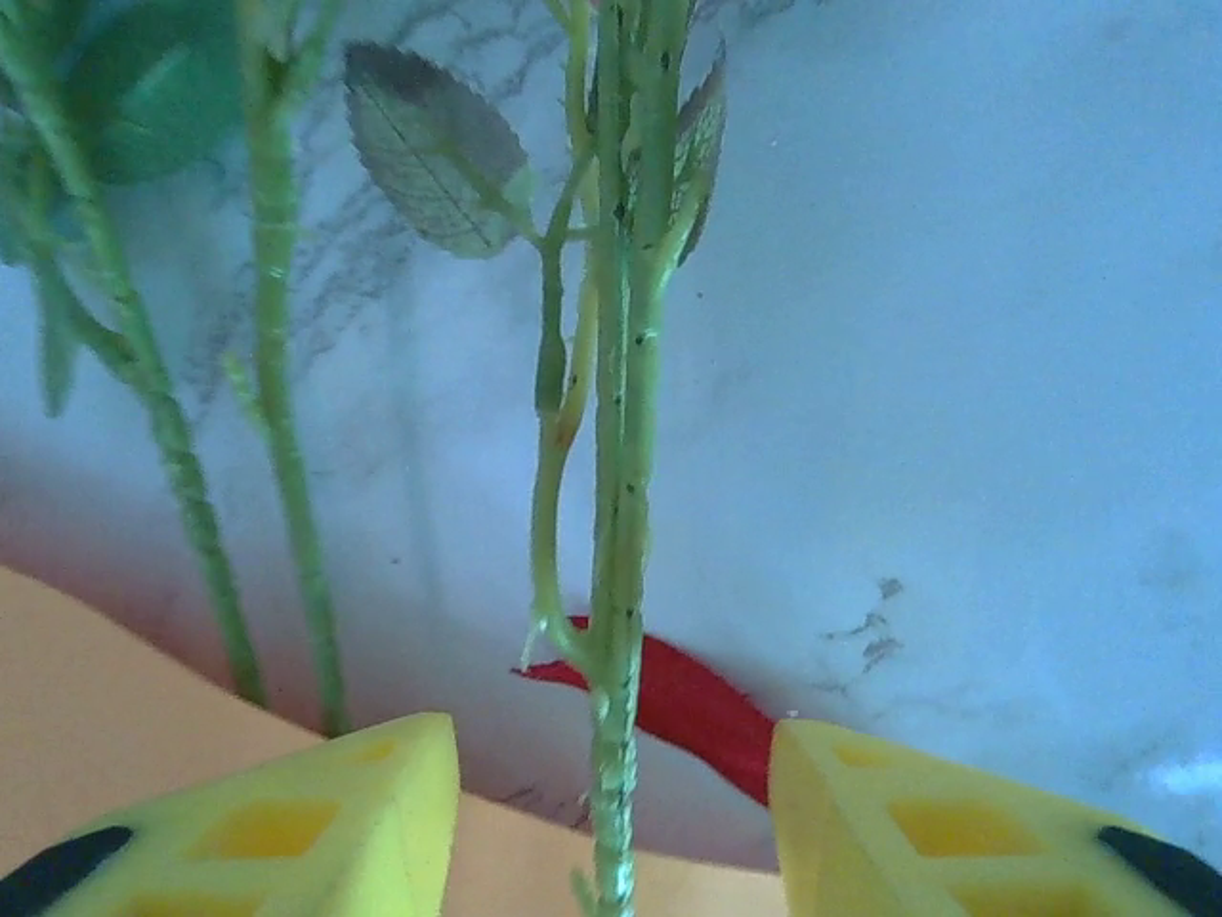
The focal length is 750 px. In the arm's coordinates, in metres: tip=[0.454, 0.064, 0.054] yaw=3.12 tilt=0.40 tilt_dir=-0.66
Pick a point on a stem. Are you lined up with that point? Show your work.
Stem: at (31, 75)
Spot straight below the gripper: (637, 719)
Offset right in the picture: about -0.105 m
Offset up in the picture: about 0.092 m
Picture right, in the arm's axes = (cos(yaw), sin(yaw)) = (cos(3.12), sin(3.12)) = (-1.000, 0.022)
Picture up, in the arm's axes = (-sin(yaw), cos(yaw)) = (-0.022, -1.000)
Move = offset right * picture right + offset up * picture up = -0.105 * (-1.000, 0.022) + 0.092 * (-0.022, -1.000) = (0.103, -0.094) m
New position = tip + move = (0.454, 0.064) + (0.103, -0.094) = (0.557, -0.030) m
Length of the move = sqrt(0.103^2 + (-0.094)^2) = 0.139 m
Lined up (within 0.02 m)? 0.139 >= 0.02, so no
